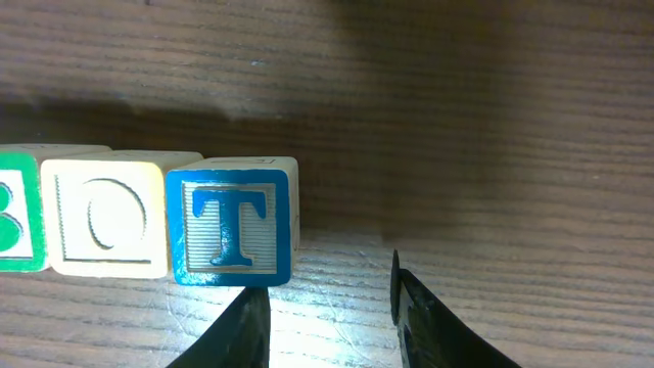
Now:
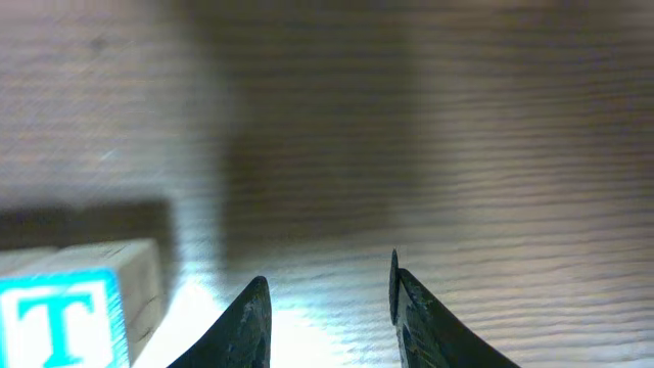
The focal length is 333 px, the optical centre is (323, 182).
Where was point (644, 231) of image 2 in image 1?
out of view
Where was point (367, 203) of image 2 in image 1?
[520, 153]
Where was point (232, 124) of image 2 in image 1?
[390, 44]
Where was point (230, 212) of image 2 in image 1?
[372, 141]
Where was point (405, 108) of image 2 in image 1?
[587, 48]
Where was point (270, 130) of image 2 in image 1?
[429, 56]
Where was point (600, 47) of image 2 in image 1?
out of view
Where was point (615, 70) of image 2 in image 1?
out of view
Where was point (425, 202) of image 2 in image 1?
[587, 162]
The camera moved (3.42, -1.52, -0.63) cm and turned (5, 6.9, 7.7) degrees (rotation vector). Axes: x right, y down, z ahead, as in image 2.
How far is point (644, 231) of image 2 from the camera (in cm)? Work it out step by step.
Same point in image 1: out of view, so can't triangulate
Estimated depth ≈ 13.9 cm
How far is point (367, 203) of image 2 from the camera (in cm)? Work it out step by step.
Same point in image 1: (520, 153)
Lens distortion: small
Corrected for the turn = (520, 153) rotated by (-5, -6.9, -7.7) degrees = (465, 161)
Shift in x = 465 - 367 = 98 px
Pixels from centre = 465 - 323 = 142 px
Depth = (focal length * move right - pixels from centre * move ahead) / shift = (333 * 3.42 - 142 * (-0.63)) / 98 = (1138.86 - (-89.46)) / 98 = 1228.32 / 98 = 12.5 cm
